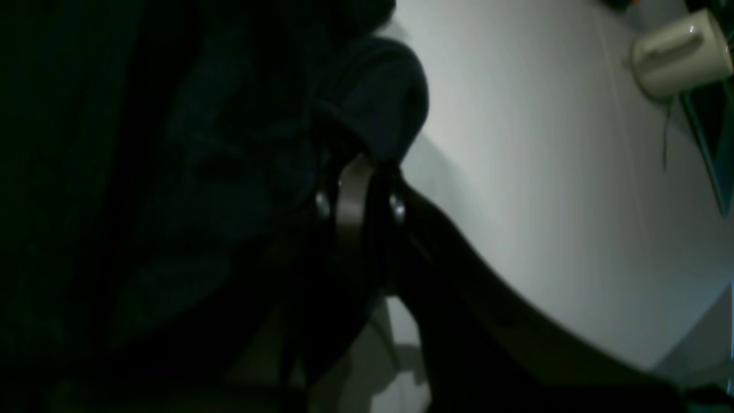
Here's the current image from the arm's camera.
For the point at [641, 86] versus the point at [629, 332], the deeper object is the point at [641, 86].
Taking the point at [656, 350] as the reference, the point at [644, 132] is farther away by 6.4 cm.
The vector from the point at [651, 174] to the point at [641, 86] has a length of 12.2 cm.
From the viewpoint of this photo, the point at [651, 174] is 38.9 cm away.
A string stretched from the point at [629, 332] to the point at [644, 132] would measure 25.3 cm.
